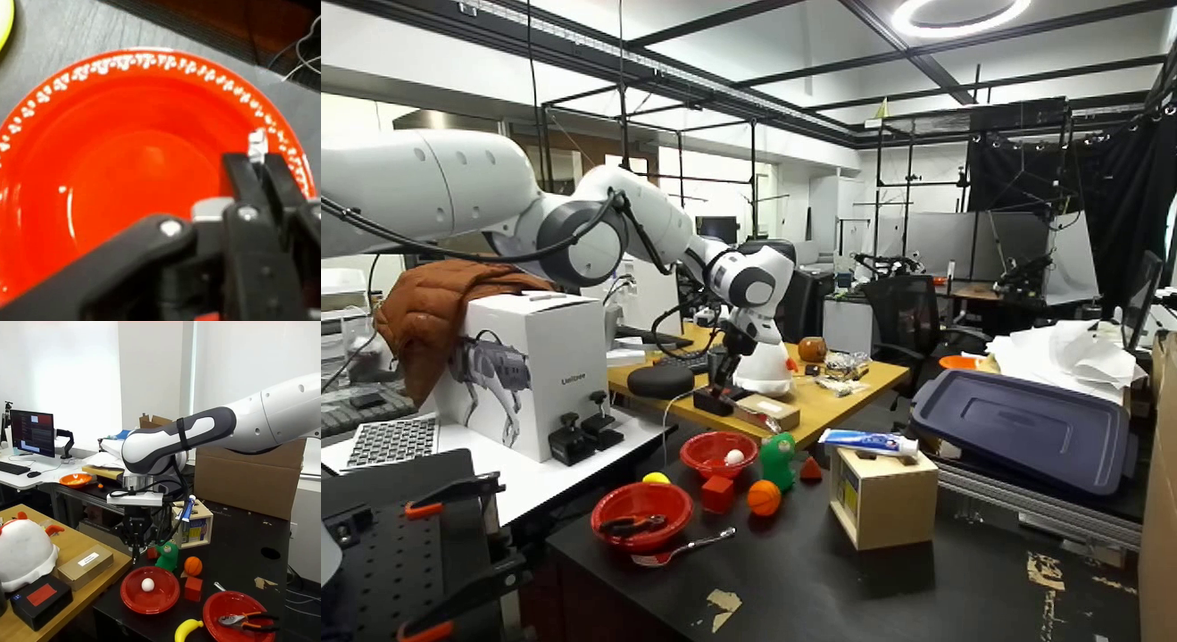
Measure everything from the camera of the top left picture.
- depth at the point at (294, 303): 9.2 cm
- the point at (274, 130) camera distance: 28.7 cm
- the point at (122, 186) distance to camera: 33.6 cm
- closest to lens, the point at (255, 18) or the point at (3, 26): The point at (3, 26)
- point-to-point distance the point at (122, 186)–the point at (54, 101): 7.4 cm
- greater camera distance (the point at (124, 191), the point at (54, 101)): The point at (124, 191)
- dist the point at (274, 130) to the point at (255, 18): 88.3 cm
